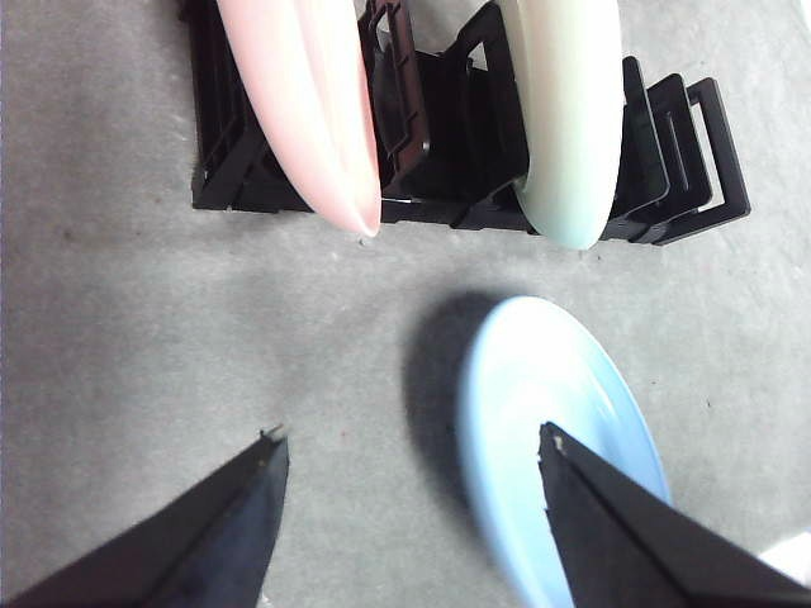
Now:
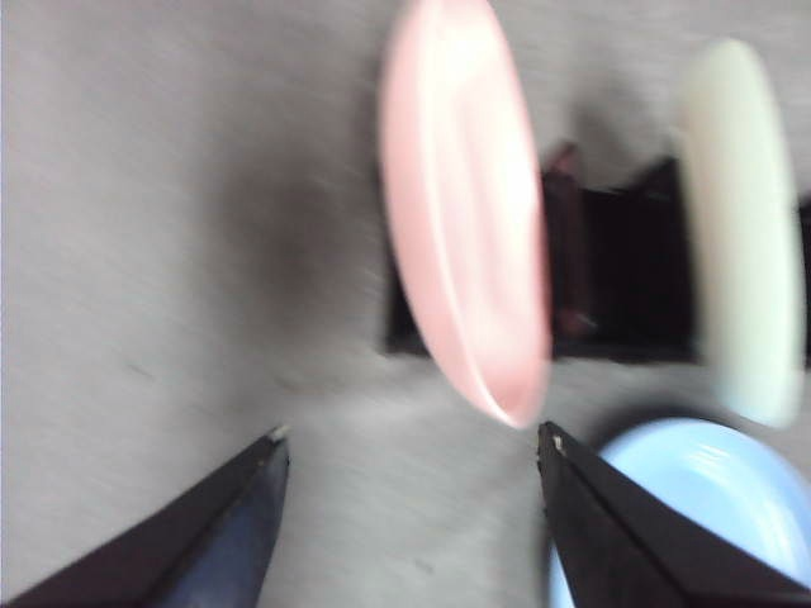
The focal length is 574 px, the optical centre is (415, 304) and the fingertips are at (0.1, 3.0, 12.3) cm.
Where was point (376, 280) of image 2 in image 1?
[182, 123]
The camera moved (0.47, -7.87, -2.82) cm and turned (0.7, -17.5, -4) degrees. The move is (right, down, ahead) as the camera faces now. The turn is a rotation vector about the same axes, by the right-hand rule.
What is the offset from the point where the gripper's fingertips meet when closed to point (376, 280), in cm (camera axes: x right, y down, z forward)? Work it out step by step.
Same point in image 1: (182, 123)
Lens distortion: small
Without the rotation = (182, 123) rotated by (-0.7, 17.5, 4) degrees = (381, 134)
Shift in y = 134 - 280 = -146 px
Pixels from centre = 134 - 304 = -170 px
Depth = (focal length * move down - pixels from centre * move ahead) / shift = (574 * (-7.87) - (-170) * (-2.82)) / (-146) = (-4517.38 - 479.4) / (-146) = -4996.78 / (-146) = 34.2 cm
Right of the camera = (x - centre x) * depth / focal length = (376 - 415) * 34.2 / 574 = -2.3 cm
Down from the camera = (y - centre y) * depth / focal length = (280 - 304) * 34.2 / 574 = -1.4 cm
Offset = (right, down, depth) - fingertips = (-2.3, -1.4, 34.2) - (0.1, 3.0, 12.3) = (-2.4, -4.4, 21.9) cm
Between the fingers? no
